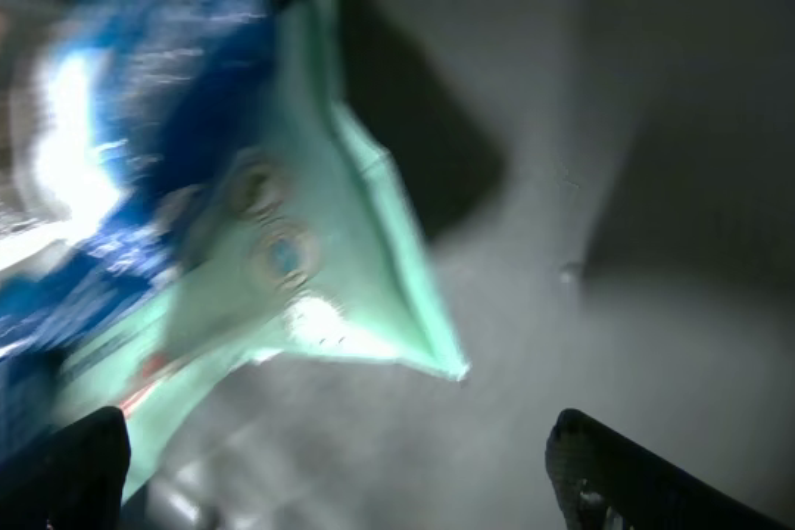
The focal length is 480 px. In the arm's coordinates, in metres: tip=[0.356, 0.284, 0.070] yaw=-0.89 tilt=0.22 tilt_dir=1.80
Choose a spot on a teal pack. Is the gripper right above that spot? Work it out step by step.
Teal pack: at (309, 286)
Going straight down, the gripper lands at: (362, 327)
Error right in the picture ≈ -0.006 m
Error up in the picture ≈ 0.028 m
Picture right, in the arm's axes = (cos(yaw), sin(yaw)) = (cos(-0.89), sin(-0.89)) = (0.629, -0.777)
Picture up, in the arm's axes = (-sin(yaw), cos(yaw)) = (0.777, 0.629)
Move = error right * picture right + error up * picture up = -0.006 * (0.629, -0.777) + 0.028 * (0.777, 0.629) = (0.018, 0.022) m
New position = tip + move = (0.356, 0.284) + (0.018, 0.022) = (0.374, 0.306) m
Distance to move = sqrt(0.018^2 + 0.022^2) = 0.028 m
Lined up (within 0.02 m)? 0.028 >= 0.02, so no
